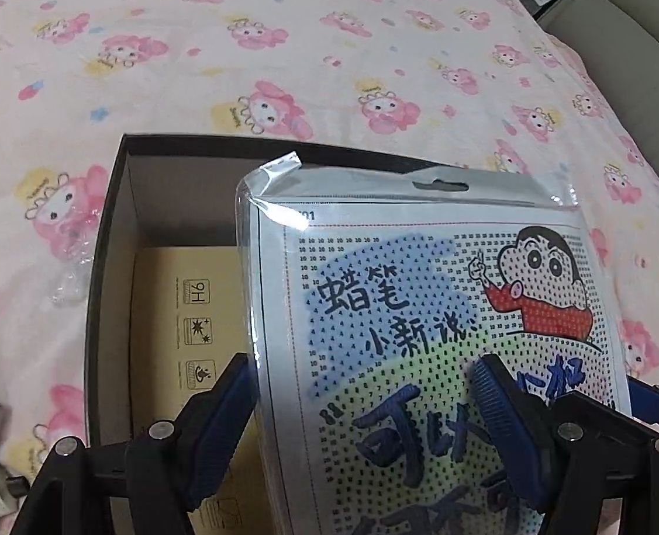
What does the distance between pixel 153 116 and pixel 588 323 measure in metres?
0.366

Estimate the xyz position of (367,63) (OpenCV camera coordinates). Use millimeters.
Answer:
(47, -282, 441)

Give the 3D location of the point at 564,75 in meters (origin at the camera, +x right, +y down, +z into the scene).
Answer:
(0.471, -0.398, 0.548)

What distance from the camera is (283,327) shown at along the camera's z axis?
102 millimetres

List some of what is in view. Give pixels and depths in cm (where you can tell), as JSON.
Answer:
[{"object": "clear plastic bag", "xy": [441, 379]}, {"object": "black box", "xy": [111, 259]}, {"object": "pink patterned bedspread", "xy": [189, 30], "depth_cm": 36.1}, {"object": "tan carton", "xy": [173, 352]}]

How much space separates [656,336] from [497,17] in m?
0.717

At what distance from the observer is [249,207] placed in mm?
109

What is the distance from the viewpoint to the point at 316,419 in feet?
0.316

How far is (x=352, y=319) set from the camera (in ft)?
0.351

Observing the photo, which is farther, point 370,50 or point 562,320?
point 370,50

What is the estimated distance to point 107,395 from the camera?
0.447 ft

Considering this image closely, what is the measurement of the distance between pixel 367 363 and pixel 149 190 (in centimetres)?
16.2

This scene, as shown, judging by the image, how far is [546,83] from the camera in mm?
522

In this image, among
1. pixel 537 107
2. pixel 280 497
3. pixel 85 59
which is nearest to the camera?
pixel 280 497

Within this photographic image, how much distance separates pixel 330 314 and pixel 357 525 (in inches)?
2.59

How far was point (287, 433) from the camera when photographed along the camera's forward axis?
0.094m

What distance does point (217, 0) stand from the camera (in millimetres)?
412

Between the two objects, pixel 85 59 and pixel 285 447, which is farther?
pixel 85 59
